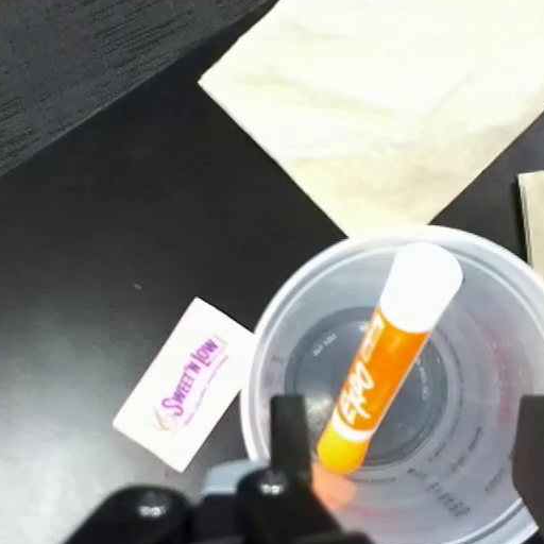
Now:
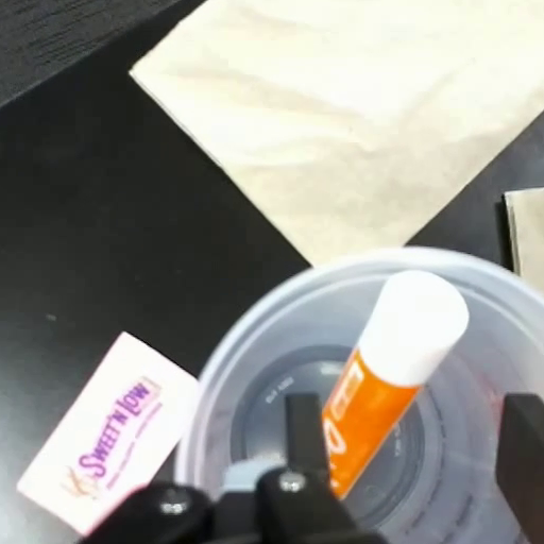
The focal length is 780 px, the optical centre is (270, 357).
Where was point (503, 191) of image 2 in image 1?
[516, 173]
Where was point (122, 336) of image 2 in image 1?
[195, 301]
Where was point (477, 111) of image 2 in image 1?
[494, 104]
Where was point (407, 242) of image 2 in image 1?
[431, 219]
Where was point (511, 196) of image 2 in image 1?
[523, 177]
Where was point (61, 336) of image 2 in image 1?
[145, 301]
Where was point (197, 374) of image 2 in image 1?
[253, 331]
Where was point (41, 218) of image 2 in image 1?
[128, 205]
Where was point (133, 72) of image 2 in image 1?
[201, 82]
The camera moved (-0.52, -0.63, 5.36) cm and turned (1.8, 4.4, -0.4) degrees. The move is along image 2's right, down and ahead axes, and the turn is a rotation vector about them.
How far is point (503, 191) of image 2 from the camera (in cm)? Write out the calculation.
In image 1: (516, 173)
Lens distortion: small
With the camera's turn undone = (516, 173) rotated by (-1.8, -4.4, 0.4) degrees = (451, 204)
Parallax in x = 451 - 503 = -52 px
Pixels from centre = 451 - 270 = 181 px
Depth = (focal length × move right - pixels from centre × move ahead) / parallax = (780 × (-0.52) - 181 × 5.36) / (-52) = (-405.6 - 970.16) / (-52) = -1375.76 / (-52) = 26.5 cm
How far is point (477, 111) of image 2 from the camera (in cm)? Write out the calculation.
In image 1: (494, 104)
Lens distortion: small
With the camera's turn undone = (494, 104) rotated by (-1.8, -4.4, 0.4) degrees = (430, 137)
Parallax in x = 430 - 477 = -47 px
Pixels from centre = 430 - 270 = 160 px
Depth = (focal length × move right - pixels from centre × move ahead) / parallax = (780 × (-0.52) - 160 × 5.36) / (-47) = (-405.6 - 857.6) / (-47) = -1263.2 / (-47) = 26.9 cm
